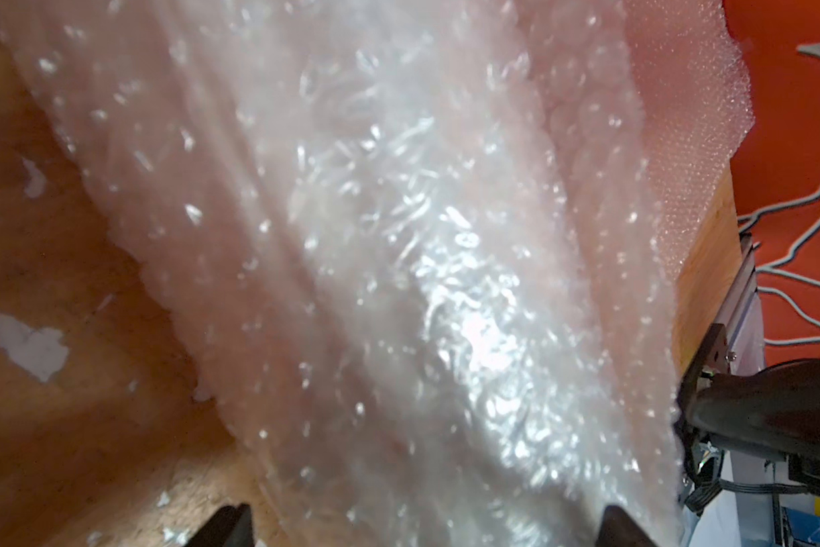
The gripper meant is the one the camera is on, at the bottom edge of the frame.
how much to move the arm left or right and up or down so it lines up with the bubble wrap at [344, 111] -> 1.2 centimetres to the left, then 7.8 centimetres up
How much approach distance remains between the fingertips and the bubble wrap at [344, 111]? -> 0.7 centimetres
